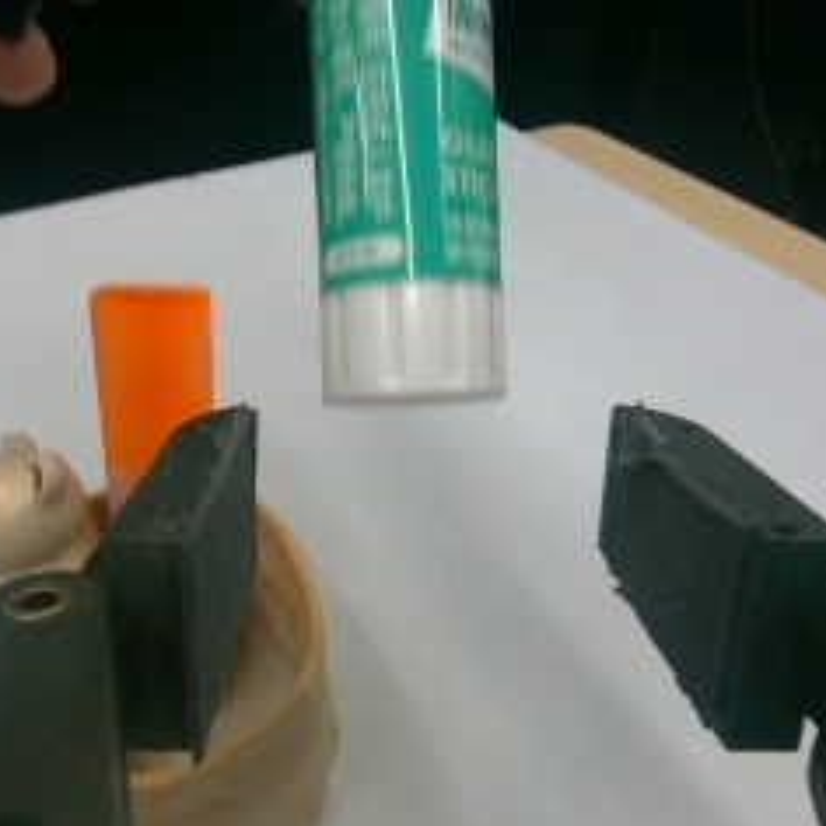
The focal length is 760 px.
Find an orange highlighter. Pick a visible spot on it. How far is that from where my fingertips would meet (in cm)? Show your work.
Where the fingertips would meet: pixel (422, 463), depth ≈ 11.2 cm
Orange highlighter: pixel (148, 320), depth ≈ 14.8 cm
Ahead = object depth - fingertip depth = 14.8 - 11.2 = 3.6 cm
Right of the fingertips ≈ -5.0 cm
Down from the fingertips ≈ -2.6 cm
Straight-line distance = √(ahead² + right² + down²) = √(3.6² + (-5.0)² + (-2.6)²) = 6.7 cm
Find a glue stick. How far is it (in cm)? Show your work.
Pixel: (404, 50)
Opposite edges: (316, 202), (495, 195)
Span in pixels = √((495 - 316)² + (202 - 195)²) = 179 px
Real span ≈ 2.3 cm
Depth = focal length × real span / span in pixels = 760 × 2.3 / 179 = 9.8 cm
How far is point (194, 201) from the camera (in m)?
0.468
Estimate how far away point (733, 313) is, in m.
0.388
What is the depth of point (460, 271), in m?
0.096
